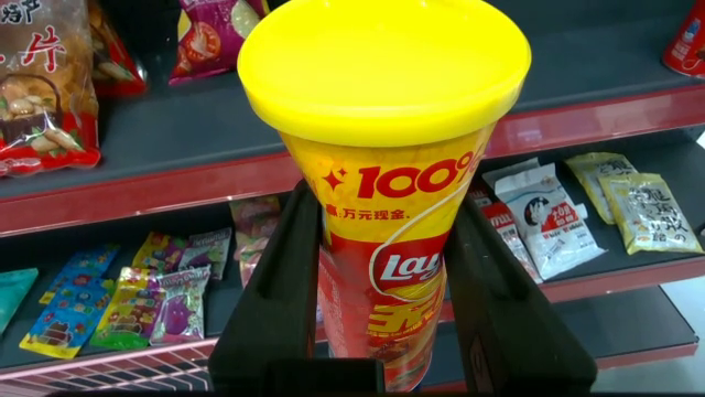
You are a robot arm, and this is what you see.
Operator: Guess how far the point at <564, 168> is from the lens. No need to be exact.
Robot: 840 millimetres.
Operator: Pick the farther one: the point at <134, 346> or the point at <668, 167>.
Robot: The point at <668, 167>.
Operator: what is distance of the point at <589, 290> to the camera
No need to be exact.
Robot: 689 millimetres.
Operator: Camera-to-point at <624, 274> range? No need to be exact.
Robot: 673 millimetres.
Operator: What's the range from the camera to the point at <577, 264>? No need to be exact.
Robot: 681 millimetres.
Operator: The point at <110, 343> is how far from the camera? No need to be exact.
Robot: 691 millimetres.
